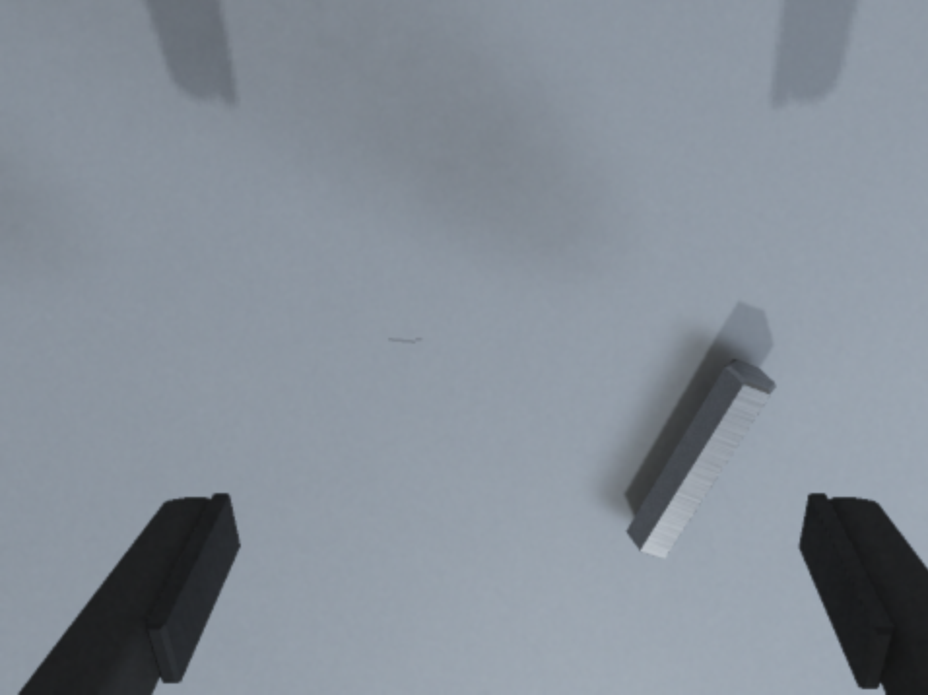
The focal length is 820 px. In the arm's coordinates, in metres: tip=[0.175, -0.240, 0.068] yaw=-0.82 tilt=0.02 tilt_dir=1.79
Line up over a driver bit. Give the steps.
Driver bit: at (699, 457)
Spot straight below the gripper: (520, 376)
Error right in the picture ~ 0.030 m
Error up in the picture ~ -0.010 m
Picture right, in the arm's axes = (cos(yaw), sin(yaw)) = (cos(-0.82), sin(-0.82)) = (0.682, -0.731)
Picture up, in the arm's axes = (-sin(yaw), cos(yaw)) = (0.731, 0.682)
Move = error right * picture right + error up * picture up = 0.030 * (0.682, -0.731) + (-0.010) * (0.731, 0.682) = (0.013, -0.029) m
New position = tip + move = (0.175, -0.240) + (0.013, -0.029) = (0.188, -0.269) m
Distance to move = sqrt(0.013**2 + (-0.029)**2) = 0.032 m
Already lined up (within 0.02 m)? 0.032 >= 0.02, so no
